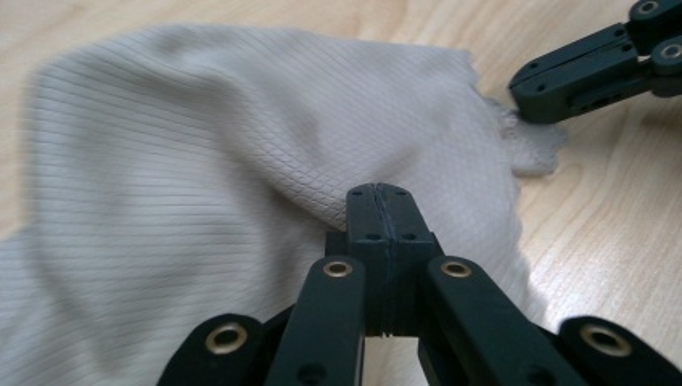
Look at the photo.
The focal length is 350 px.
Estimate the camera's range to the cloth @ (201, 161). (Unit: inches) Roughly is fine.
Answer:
4 in
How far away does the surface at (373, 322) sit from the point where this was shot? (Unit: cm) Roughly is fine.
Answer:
8 cm
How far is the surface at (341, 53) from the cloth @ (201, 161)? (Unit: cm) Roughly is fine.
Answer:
7 cm
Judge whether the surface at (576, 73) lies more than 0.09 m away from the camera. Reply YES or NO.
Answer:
YES
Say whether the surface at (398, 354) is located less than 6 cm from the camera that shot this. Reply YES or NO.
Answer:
NO
